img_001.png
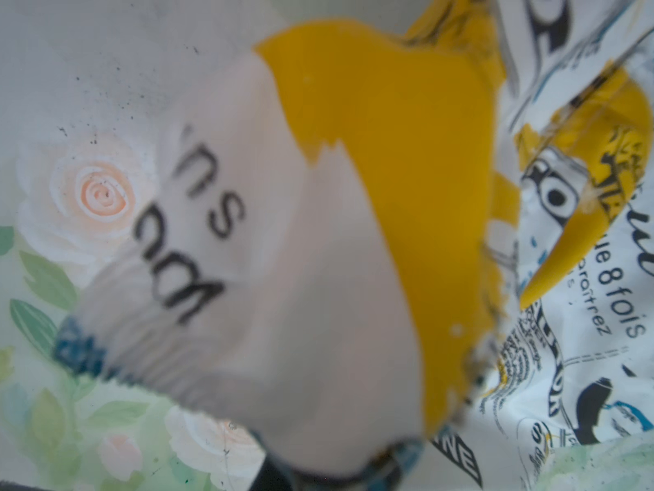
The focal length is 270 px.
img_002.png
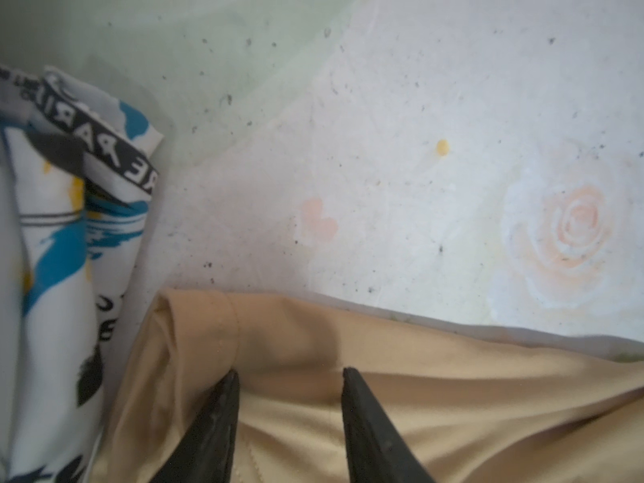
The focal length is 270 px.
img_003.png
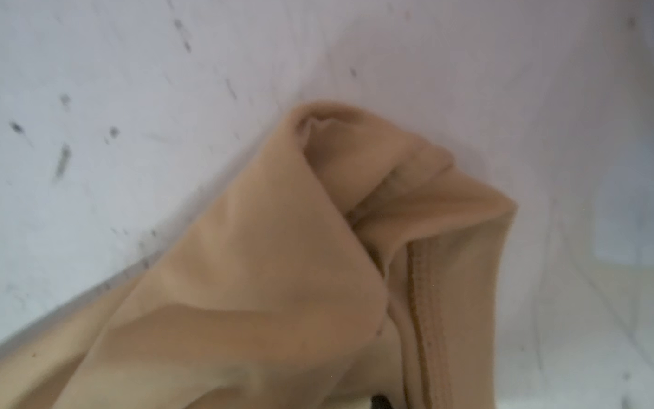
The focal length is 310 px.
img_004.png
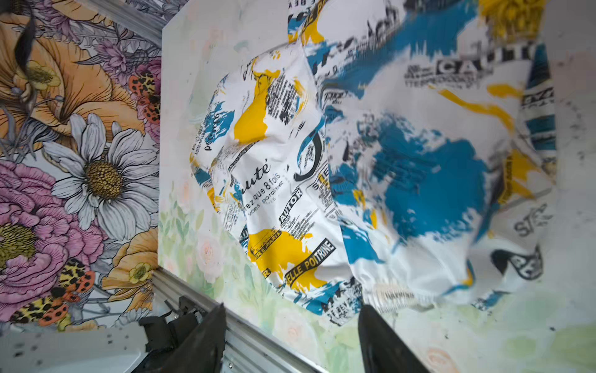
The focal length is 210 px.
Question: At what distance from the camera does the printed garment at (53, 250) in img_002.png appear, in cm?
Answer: Approximately 5.3cm.

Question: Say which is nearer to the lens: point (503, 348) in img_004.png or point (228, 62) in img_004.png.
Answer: Point (503, 348) in img_004.png is closer.

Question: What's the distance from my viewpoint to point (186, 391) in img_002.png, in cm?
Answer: The camera is 7.9cm from point (186, 391) in img_002.png.

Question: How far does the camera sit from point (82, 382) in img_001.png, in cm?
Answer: Maybe 19.9cm.

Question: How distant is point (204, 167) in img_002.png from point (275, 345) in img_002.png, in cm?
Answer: I'd say 6.2cm.

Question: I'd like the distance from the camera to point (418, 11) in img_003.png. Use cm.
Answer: 7.6cm from the camera.

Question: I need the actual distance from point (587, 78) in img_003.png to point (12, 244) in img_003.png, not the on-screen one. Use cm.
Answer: The distance is about 15.9cm.

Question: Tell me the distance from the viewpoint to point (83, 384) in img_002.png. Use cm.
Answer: Looks like 6.4cm.

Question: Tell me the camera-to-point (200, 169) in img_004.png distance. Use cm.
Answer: It's 43.2cm away.

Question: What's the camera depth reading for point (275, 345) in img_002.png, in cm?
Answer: 9.5cm or so.

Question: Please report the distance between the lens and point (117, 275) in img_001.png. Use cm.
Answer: The camera is 5.7cm from point (117, 275) in img_001.png.

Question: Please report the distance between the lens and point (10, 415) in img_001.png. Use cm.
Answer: It's roughly 20.4cm from the lens.

